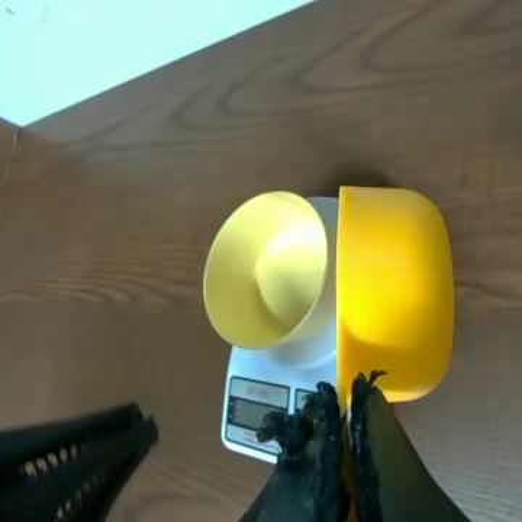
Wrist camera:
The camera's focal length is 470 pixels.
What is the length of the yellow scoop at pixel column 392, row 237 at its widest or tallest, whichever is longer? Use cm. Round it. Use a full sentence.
The estimate for the length of the yellow scoop at pixel column 392, row 237 is 5 cm.
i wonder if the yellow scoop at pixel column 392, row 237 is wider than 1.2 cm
yes
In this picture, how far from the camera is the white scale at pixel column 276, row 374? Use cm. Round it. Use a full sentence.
Looking through the camera, the white scale at pixel column 276, row 374 is about 39 cm away.
